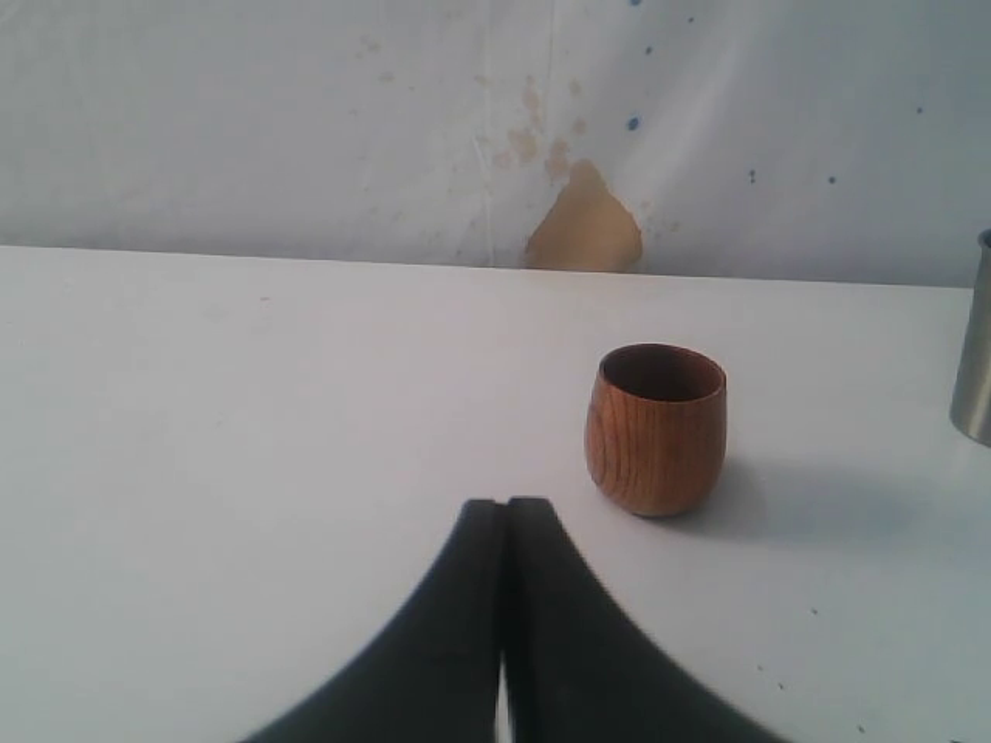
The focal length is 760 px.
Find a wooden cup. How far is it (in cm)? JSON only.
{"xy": [655, 426], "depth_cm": 38.1}
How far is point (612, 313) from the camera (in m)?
0.659
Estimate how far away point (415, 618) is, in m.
0.081
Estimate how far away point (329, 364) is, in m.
0.567
